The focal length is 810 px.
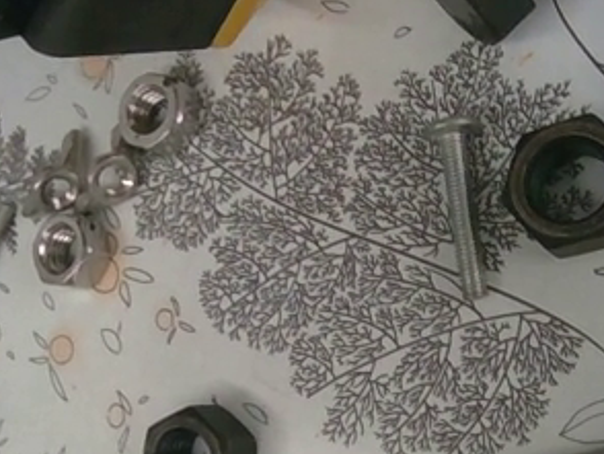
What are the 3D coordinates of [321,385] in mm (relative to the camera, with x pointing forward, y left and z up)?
(180, -4, -36)

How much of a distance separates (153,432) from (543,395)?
8.7 cm

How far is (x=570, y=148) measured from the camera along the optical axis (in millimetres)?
155

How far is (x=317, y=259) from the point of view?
0.185m

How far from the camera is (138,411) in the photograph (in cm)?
20.3

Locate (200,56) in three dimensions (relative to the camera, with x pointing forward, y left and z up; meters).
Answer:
(0.213, 0.026, 0.043)

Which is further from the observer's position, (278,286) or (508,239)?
(278,286)

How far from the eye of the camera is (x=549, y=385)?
155mm

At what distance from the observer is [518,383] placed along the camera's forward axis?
0.158 meters

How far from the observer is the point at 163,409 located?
199mm

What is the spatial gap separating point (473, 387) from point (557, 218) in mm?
38

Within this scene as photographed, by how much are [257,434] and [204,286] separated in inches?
1.53

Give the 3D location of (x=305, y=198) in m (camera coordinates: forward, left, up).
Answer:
(0.190, -0.001, 0.006)

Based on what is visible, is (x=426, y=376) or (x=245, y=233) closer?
(x=426, y=376)

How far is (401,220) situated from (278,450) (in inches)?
2.33

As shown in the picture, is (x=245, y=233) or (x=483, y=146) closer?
(x=483, y=146)

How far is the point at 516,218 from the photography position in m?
0.150

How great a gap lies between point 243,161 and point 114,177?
37mm

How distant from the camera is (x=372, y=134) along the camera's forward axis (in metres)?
0.184

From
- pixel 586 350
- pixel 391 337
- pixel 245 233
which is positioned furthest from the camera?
pixel 245 233

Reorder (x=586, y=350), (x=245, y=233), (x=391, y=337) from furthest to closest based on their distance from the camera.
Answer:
(x=245, y=233) → (x=391, y=337) → (x=586, y=350)

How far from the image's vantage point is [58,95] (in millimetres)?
236

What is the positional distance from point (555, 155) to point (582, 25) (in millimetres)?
30
